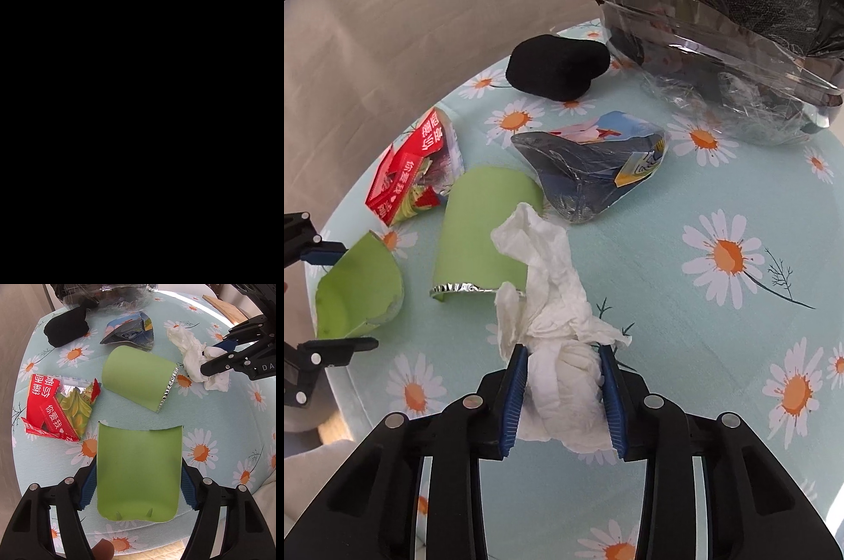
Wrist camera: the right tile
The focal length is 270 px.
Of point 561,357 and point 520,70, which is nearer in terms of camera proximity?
point 561,357

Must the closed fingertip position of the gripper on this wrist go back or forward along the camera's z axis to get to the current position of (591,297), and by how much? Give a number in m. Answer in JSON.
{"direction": "forward", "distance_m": 0.023}

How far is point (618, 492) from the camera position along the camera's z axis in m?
0.12

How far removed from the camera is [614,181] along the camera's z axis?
0.479ft

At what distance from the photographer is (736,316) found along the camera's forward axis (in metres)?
0.13

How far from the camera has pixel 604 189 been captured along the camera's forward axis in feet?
0.49

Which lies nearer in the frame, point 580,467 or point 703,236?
point 580,467

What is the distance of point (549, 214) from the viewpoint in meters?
0.17

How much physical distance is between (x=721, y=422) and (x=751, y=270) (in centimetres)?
11.2

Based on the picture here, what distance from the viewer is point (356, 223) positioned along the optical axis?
0.22 meters

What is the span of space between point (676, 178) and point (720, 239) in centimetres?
5.1

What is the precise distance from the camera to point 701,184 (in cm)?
15.6

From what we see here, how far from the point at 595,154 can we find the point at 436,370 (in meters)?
0.17

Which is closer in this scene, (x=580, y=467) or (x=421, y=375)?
(x=580, y=467)

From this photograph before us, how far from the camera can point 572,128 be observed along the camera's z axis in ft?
0.56

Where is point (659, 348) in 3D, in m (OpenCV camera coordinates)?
(0.053, 0.038, 0.136)

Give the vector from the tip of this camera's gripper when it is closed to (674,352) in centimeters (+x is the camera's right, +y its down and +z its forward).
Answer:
(6.3, 0.0, 0.6)

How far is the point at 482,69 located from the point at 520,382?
59.3 cm

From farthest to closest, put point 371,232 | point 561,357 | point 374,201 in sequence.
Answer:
1. point 374,201
2. point 371,232
3. point 561,357

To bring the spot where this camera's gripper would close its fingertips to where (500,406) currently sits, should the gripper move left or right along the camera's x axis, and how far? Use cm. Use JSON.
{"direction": "left", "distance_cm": 1.8}

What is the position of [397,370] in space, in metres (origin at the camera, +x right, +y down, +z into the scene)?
(-0.125, 0.067, 0.163)

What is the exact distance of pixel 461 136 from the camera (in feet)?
0.70

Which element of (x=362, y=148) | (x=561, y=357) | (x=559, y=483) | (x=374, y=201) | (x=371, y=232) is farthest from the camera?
(x=362, y=148)

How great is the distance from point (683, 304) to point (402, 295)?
0.18m

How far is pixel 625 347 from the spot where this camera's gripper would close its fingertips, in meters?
0.04

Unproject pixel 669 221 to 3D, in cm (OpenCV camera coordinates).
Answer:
(6.6, -3.7, 15.4)

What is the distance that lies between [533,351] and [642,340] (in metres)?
0.07
